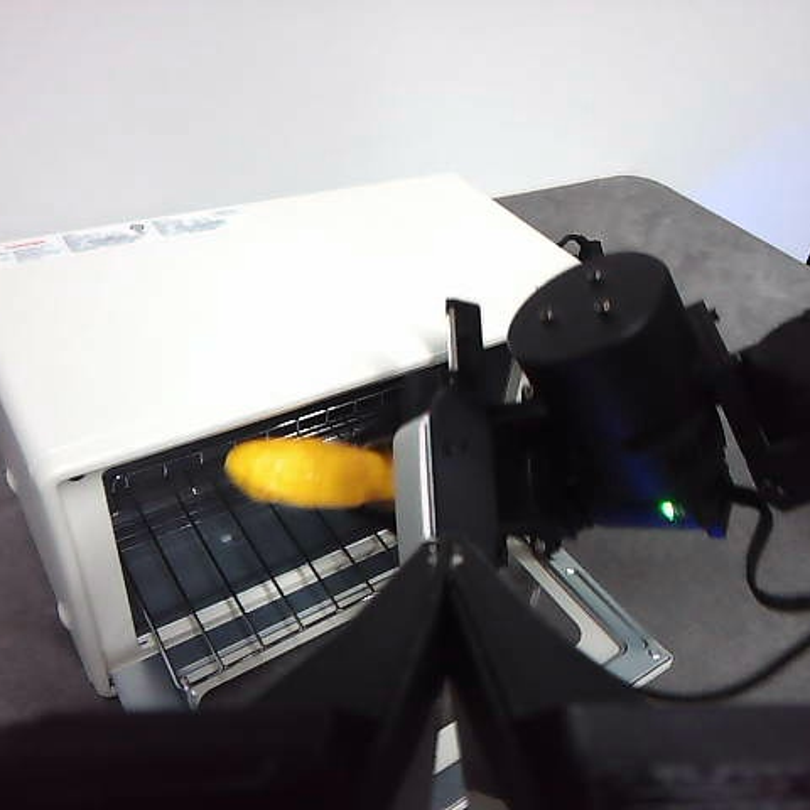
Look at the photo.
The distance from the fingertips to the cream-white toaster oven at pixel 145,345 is 314 millimetres.
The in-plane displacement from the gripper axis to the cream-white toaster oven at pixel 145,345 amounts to 153 millimetres left and 37 millimetres down.
